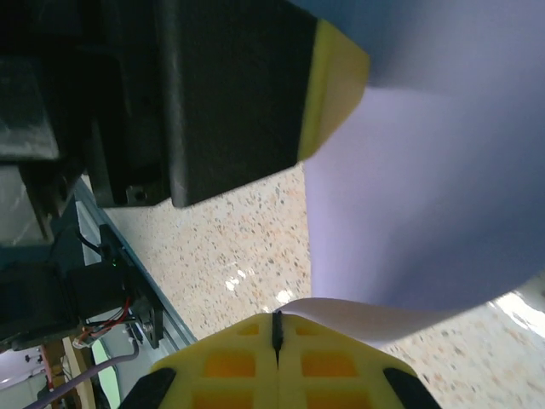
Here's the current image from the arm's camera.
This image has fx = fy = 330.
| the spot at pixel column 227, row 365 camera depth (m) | 0.071 |
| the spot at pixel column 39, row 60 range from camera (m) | 0.057 |
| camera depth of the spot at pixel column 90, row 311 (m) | 0.379 |
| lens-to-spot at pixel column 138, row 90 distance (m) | 0.076 |
